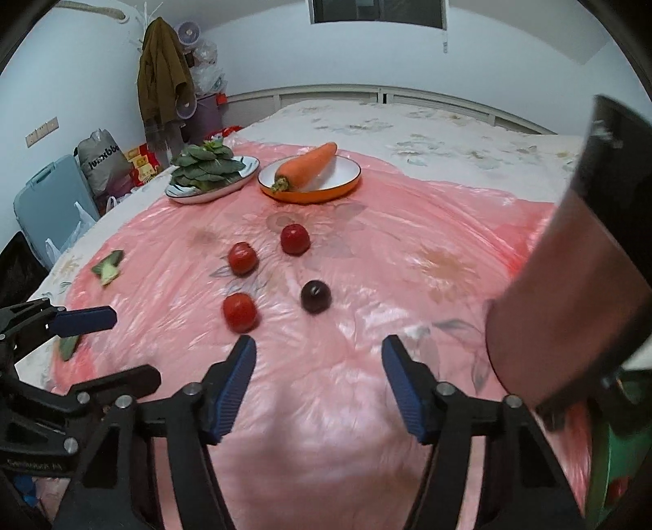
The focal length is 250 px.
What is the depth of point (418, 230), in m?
0.285
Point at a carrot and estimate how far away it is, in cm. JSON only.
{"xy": [306, 164], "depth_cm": 35.9}
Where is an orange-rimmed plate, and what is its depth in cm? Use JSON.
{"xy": [346, 173], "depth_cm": 39.2}
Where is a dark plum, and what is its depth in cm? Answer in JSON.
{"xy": [316, 296], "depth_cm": 21.1}
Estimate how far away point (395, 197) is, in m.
0.343
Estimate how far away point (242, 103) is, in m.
1.678
